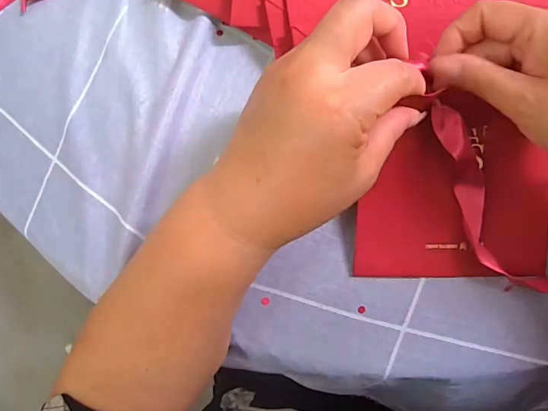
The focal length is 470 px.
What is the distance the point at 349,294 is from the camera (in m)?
0.307

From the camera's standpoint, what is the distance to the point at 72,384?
0.273 metres

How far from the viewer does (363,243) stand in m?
0.305

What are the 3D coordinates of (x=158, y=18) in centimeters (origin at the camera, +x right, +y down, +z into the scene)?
(-9.5, -15.1, 34.8)

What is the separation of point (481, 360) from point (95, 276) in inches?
11.31

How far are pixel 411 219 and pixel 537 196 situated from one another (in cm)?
9.2

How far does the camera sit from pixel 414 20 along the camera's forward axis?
292mm

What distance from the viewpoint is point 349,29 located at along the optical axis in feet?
0.651

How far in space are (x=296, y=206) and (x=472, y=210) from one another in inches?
5.30

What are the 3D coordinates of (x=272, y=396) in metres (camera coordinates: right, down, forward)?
(-0.003, 0.224, 0.515)

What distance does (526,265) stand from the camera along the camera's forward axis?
0.964 ft

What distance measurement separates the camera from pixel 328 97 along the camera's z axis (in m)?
0.192

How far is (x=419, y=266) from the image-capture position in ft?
0.991

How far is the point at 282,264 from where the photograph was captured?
312mm

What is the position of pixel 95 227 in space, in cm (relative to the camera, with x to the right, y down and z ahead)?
(-13.4, 1.6, 33.2)
